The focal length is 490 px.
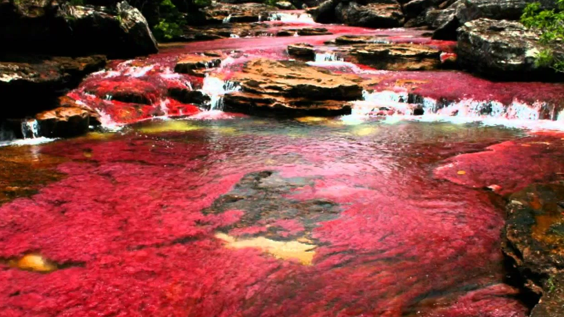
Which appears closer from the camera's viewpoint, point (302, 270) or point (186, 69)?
point (302, 270)

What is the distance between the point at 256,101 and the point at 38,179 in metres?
7.23

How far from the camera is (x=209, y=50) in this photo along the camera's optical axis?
18960mm

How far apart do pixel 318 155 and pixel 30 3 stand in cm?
914

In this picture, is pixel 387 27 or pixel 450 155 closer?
pixel 450 155

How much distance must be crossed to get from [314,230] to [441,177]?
3.17 m

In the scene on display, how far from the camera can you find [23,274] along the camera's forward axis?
4958mm

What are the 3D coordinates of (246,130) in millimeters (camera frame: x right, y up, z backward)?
(-876, 674, -11989)

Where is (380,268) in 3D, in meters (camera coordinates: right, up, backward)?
(1.05, -1.19, -5.43)

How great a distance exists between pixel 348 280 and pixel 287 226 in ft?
4.82

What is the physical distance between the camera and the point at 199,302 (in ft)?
15.2

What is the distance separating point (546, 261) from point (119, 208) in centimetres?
520

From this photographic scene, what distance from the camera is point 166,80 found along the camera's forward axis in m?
15.1

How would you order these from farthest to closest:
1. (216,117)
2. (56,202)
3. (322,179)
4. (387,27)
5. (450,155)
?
1. (387,27)
2. (216,117)
3. (450,155)
4. (322,179)
5. (56,202)

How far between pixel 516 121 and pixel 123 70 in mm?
11652

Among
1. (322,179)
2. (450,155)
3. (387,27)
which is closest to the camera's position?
(322,179)

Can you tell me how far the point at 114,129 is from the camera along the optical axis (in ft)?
39.8

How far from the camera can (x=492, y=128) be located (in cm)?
1244

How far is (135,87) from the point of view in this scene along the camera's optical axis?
14318 millimetres

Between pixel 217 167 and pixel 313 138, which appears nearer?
pixel 217 167

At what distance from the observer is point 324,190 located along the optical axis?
25.6ft

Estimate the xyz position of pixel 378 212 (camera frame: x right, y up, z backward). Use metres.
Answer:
(1.32, -0.74, -6.97)

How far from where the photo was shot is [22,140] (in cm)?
1087
